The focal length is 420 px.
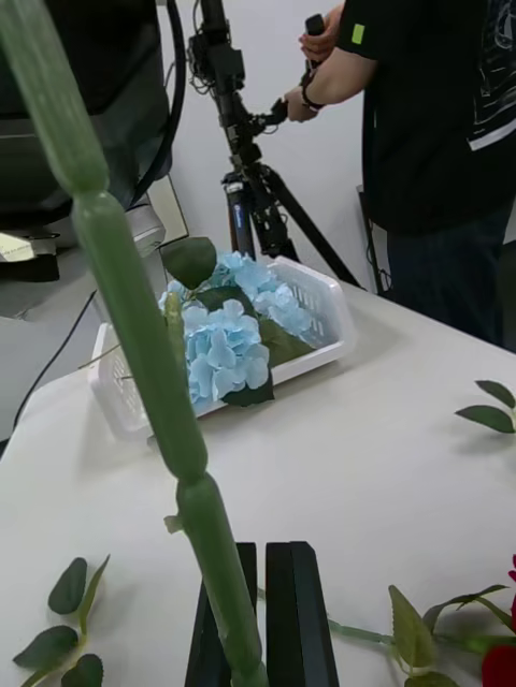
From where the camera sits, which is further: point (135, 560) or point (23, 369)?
point (23, 369)

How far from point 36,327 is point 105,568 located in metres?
1.935

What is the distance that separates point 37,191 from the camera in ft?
0.457

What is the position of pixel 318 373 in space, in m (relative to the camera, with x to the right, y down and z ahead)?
(0.097, 0.041, 0.622)

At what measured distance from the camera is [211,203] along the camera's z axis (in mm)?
2124

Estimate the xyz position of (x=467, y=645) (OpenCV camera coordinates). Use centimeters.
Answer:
(13.7, 19.2, 26.6)

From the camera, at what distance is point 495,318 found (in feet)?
3.324

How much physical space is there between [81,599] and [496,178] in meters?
0.948

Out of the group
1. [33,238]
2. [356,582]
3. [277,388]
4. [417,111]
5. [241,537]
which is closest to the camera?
[33,238]

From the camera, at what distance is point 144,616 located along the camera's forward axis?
353 millimetres

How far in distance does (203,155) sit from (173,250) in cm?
156.7

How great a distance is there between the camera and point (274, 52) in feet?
6.519

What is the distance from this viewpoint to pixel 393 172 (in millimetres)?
886

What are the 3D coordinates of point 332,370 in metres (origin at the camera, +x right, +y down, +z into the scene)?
(0.117, 0.038, 0.616)

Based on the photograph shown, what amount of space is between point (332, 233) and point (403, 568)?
220.7cm

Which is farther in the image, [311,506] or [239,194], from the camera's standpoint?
[239,194]

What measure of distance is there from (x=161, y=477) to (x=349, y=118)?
2207 mm

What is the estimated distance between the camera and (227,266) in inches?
27.32

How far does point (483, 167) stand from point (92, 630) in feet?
3.079

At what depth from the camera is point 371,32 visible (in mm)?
709

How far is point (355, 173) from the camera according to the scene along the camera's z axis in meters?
2.268

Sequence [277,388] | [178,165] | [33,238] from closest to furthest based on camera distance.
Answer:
[33,238] < [277,388] < [178,165]
